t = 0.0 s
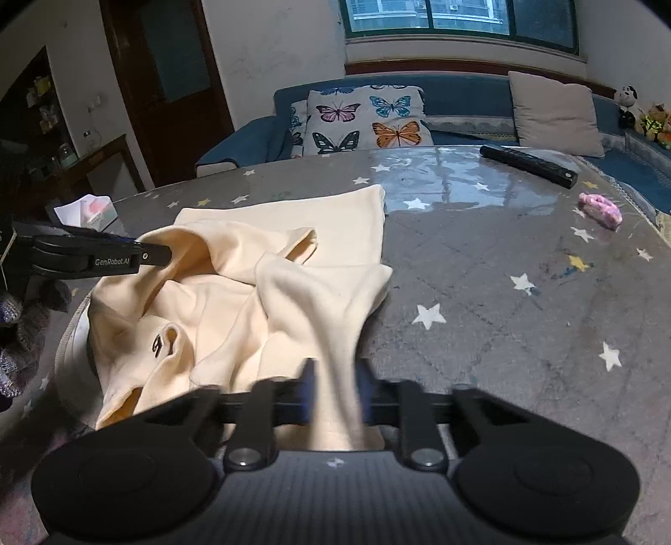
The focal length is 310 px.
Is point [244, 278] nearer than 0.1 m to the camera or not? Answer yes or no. no
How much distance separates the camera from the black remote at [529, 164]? around 0.366 m
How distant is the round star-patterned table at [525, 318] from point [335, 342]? around 0.145 m
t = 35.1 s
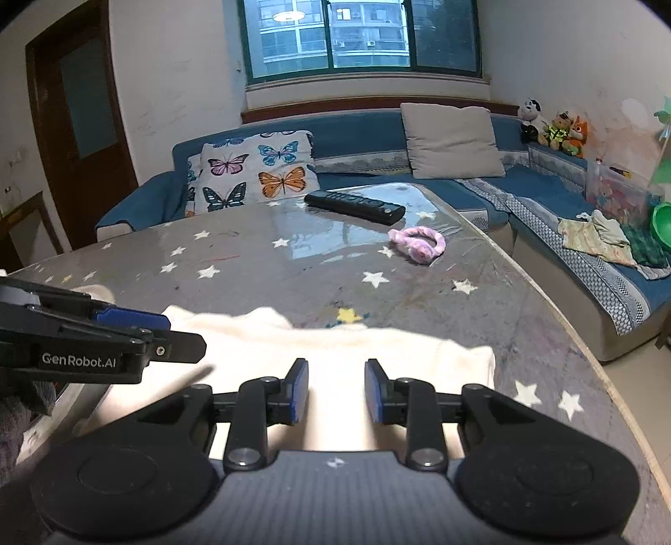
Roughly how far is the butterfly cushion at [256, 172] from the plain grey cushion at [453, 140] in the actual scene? around 1.117 m
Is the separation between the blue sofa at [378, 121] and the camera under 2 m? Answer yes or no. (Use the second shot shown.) yes
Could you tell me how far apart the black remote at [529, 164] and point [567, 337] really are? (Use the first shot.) around 0.316 m
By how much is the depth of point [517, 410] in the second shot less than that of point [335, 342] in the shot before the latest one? 0.079 m
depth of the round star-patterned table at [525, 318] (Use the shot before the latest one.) around 0.195 m
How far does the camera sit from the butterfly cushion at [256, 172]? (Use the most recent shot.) around 1.370 m
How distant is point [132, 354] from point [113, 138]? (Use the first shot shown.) around 2.707 m
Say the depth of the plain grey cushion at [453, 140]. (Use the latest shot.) around 1.559 m
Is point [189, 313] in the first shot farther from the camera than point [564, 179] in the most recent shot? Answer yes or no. no
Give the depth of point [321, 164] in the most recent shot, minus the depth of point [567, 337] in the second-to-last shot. 1.485 m
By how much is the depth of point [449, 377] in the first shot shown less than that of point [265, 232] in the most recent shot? 0.242 m
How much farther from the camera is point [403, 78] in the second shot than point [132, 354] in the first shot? 1.809 m
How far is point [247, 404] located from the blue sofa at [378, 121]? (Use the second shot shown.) around 1.839 m
